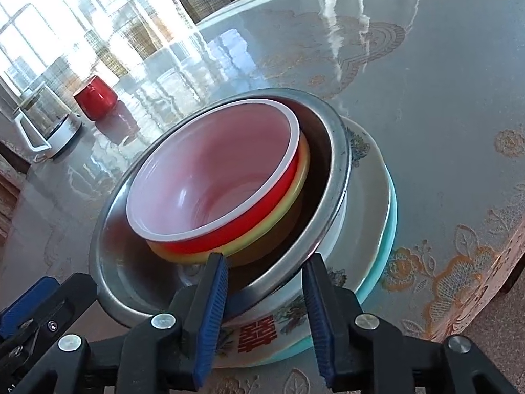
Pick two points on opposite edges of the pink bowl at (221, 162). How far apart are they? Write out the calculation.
Physical span ≈ 11.1 cm
Opposite edges: (131, 226), (294, 114)
Apparent span = √((294 - 131)² + (226 - 114)²) = 198 px
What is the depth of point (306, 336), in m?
0.123
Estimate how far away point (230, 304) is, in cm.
12.0
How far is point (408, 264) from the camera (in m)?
0.163
